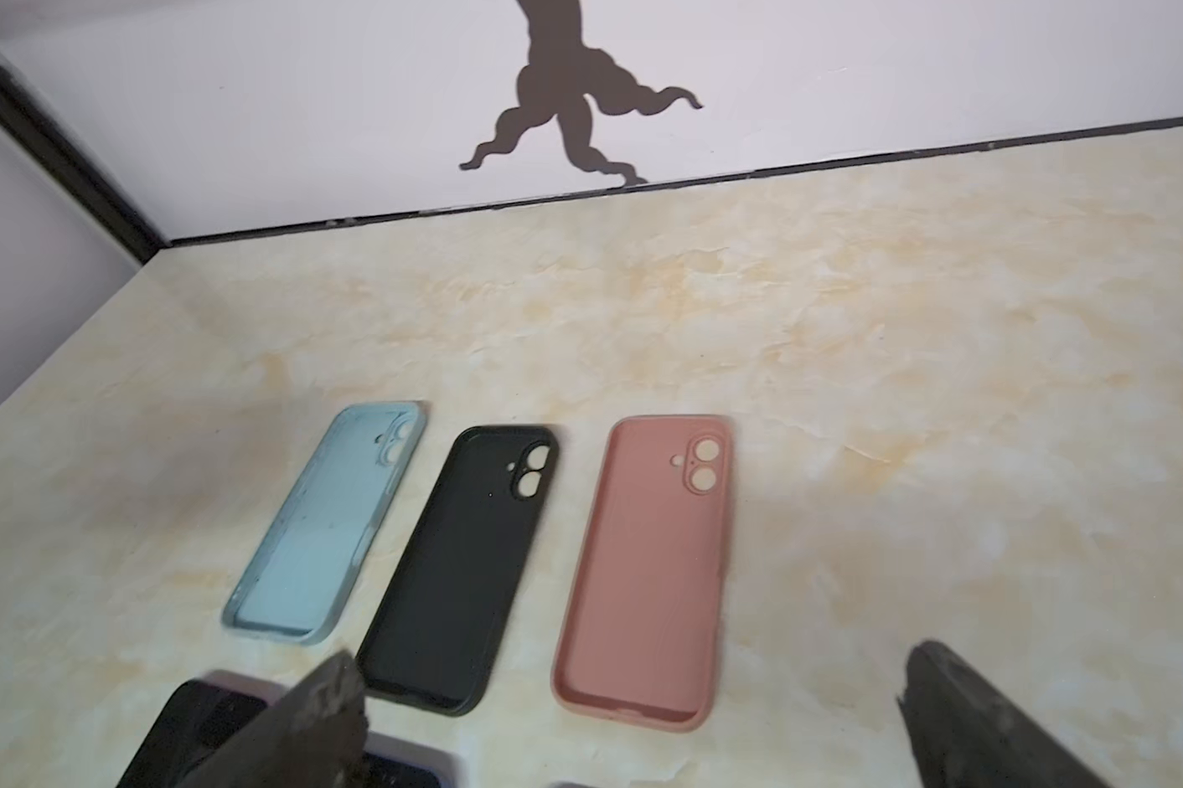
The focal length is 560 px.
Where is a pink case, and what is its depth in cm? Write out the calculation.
Pixel: (637, 651)
Opposite edges: (627, 721), (671, 417)
Span in pixels = √((671 - 627)² + (721 - 417)²) = 307 px
True span ≈ 15.2 cm
Distance from the camera = focal length · true span / span in pixels = 560 · 15.2 / 307 = 27.7 cm
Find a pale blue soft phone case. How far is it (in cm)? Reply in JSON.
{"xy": [291, 592], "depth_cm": 33.2}
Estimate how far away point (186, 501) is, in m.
0.400
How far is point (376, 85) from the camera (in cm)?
54.6
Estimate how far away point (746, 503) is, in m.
0.302
